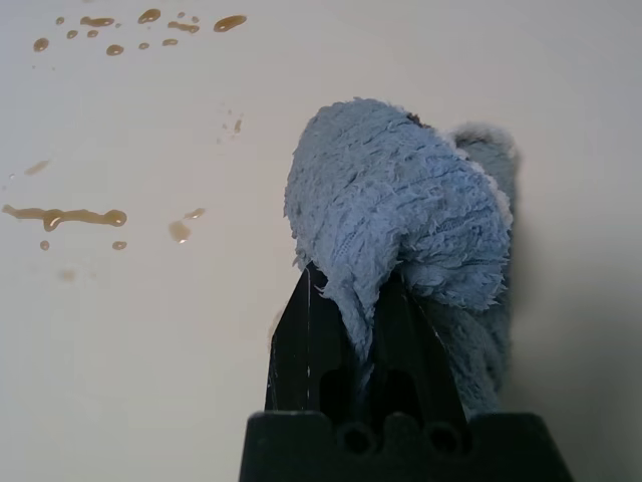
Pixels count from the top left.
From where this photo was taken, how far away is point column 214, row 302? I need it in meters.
Depth: 0.16 m.
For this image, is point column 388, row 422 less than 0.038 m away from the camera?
no
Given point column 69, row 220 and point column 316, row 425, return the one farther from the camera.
Point column 69, row 220, I'd say.
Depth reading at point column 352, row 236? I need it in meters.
Depth: 0.10 m.
